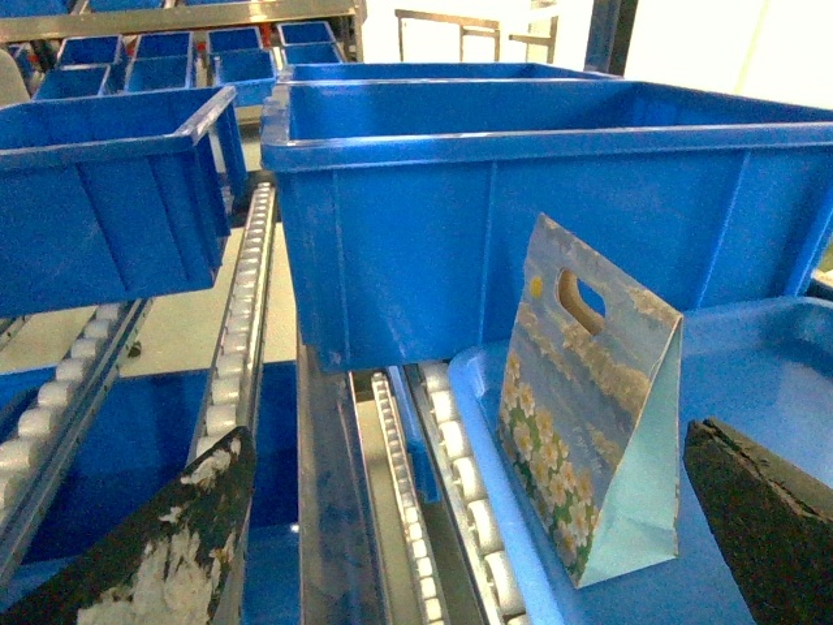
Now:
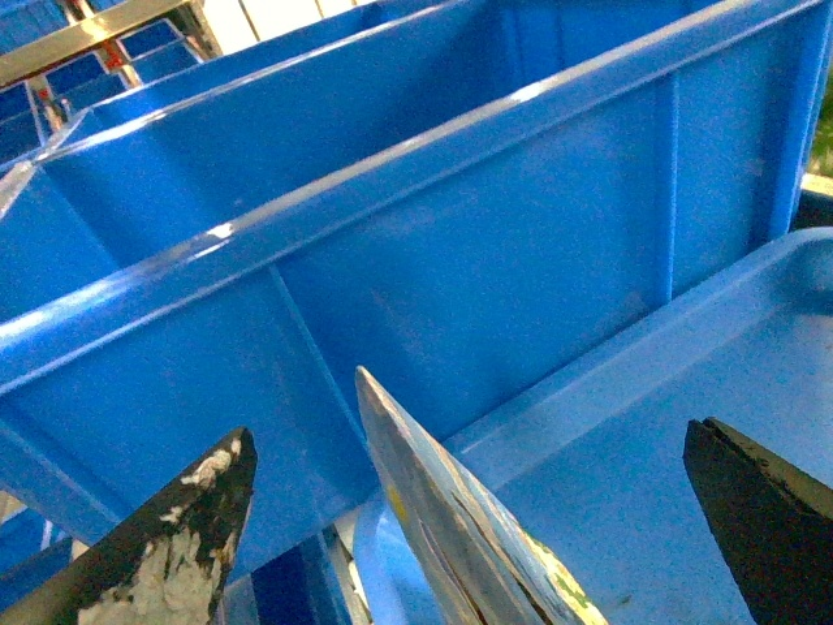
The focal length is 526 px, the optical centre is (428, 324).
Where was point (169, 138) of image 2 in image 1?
[373, 98]
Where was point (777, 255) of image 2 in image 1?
[781, 305]
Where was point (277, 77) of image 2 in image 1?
[461, 86]
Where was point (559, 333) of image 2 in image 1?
hidden
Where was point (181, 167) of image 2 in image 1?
[369, 122]
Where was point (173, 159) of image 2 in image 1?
[367, 115]
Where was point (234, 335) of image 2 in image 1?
[459, 197]
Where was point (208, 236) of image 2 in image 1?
[477, 134]
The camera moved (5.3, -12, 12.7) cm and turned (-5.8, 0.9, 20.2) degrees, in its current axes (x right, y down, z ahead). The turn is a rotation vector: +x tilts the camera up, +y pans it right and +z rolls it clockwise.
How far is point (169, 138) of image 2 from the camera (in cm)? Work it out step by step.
In image 1: (373, 98)
Lens distortion: small
With the camera's turn undone = (373, 98) rotated by (5.8, -0.9, -20.2) degrees = (274, 69)
Disparity in x = 274 - 169 = 105 px
Pixels from centre = 274 - 428 = -154 px
Depth = (focal length * move right - pixels from centre * move ahead) / disparity = (526 * 5.3 - (-154) * 12.7) / 105 = (2787.8 - (-1955.8)) / 105 = 4743.6 / 105 = 45.2 cm
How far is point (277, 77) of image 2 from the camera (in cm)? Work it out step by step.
In image 1: (461, 86)
Lens distortion: small
With the camera's turn undone = (461, 86) rotated by (5.8, -0.9, -20.2) degrees = (356, 24)
Disparity in x = 356 - 277 = 79 px
Pixels from centre = 356 - 428 = -72 px
Depth = (focal length * move right - pixels from centre * move ahead) / disparity = (526 * 5.3 - (-72) * 12.7) / 79 = (2787.8 - (-914.4)) / 79 = 3702.2 / 79 = 46.9 cm
